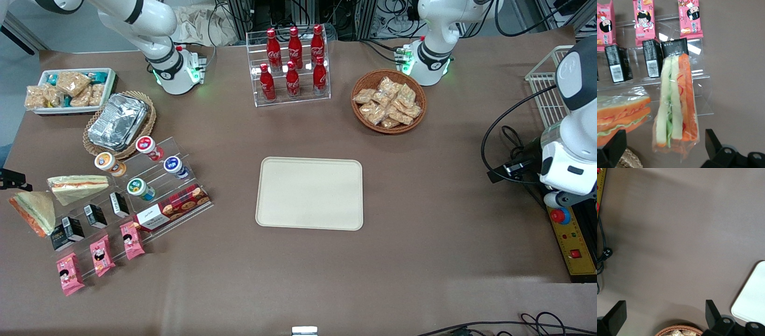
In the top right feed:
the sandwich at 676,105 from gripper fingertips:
38 mm
